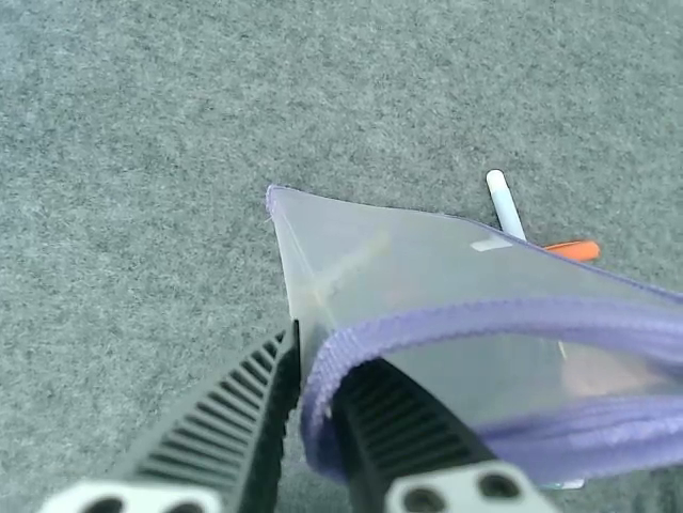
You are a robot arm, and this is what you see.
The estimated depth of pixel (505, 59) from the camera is 0.36 m.
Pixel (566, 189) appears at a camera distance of 0.34 m.
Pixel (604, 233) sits 0.34 m from the camera.
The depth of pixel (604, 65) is 0.37 m.
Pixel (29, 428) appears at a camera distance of 0.25 m.
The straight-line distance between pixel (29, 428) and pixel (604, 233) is 0.37 m.
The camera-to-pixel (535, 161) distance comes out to 0.34 m.
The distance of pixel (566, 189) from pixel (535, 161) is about 0.03 m.
